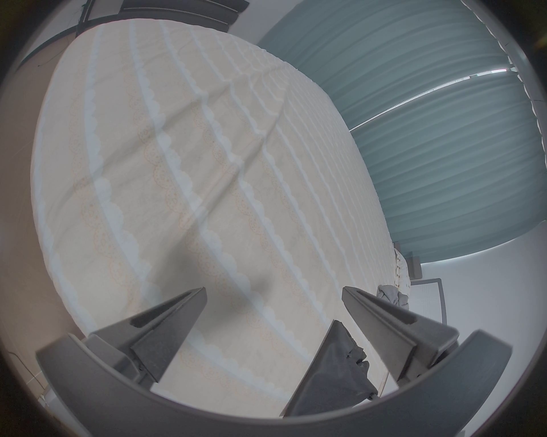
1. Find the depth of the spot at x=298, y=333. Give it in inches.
7.5 in
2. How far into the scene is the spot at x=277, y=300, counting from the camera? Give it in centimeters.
18.3 cm
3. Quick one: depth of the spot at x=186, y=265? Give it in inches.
4.9 in
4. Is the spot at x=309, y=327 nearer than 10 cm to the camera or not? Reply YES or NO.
NO
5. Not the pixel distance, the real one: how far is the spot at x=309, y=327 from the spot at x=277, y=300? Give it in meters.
0.096 m
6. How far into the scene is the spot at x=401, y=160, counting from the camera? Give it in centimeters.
104.9 cm
